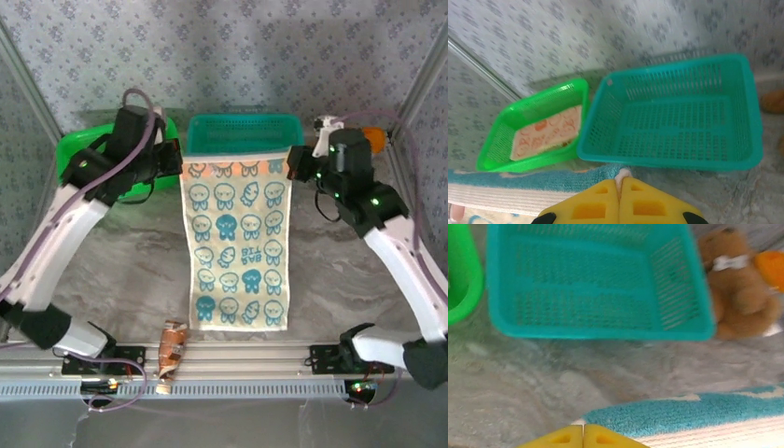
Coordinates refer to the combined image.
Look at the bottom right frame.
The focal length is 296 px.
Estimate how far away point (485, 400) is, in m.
0.420
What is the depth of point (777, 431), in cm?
13.4
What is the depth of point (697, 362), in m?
0.573
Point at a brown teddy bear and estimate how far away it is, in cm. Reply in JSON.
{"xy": [736, 282], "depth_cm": 54.4}
